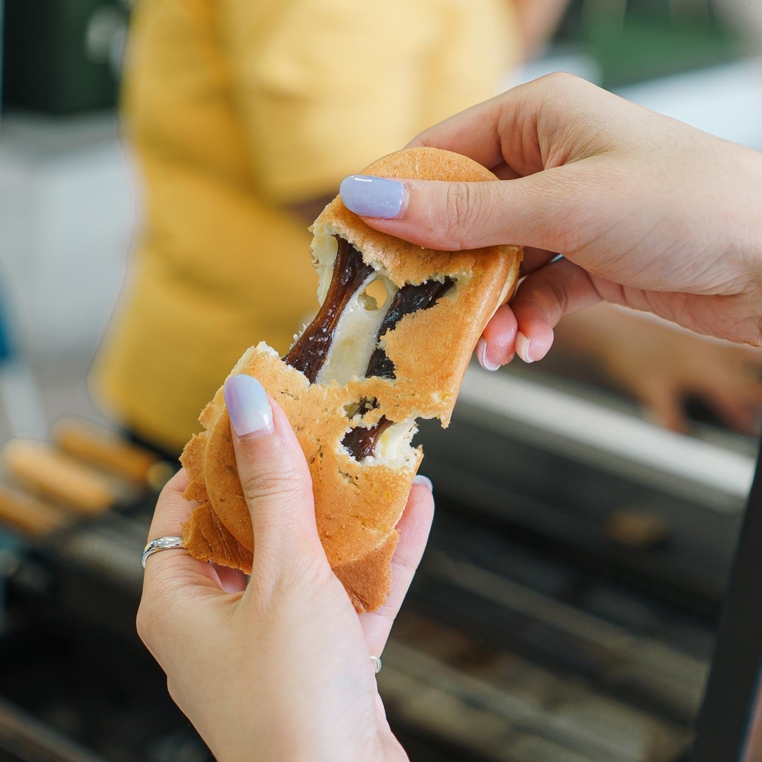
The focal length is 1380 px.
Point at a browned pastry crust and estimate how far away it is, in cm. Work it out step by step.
Location: (344, 400)
Edges: (249, 568), (481, 167)
Span in pixels = sqrt((481 - 249)^2 + (568 - 167)^2) = 463 px
Real span: about 12.0 cm
Depth = focal length * real span / span in pixels = 1380 * 12.0 / 463 = 35.8 cm
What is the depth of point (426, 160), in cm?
36.2
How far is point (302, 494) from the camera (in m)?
0.336
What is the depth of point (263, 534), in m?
0.332
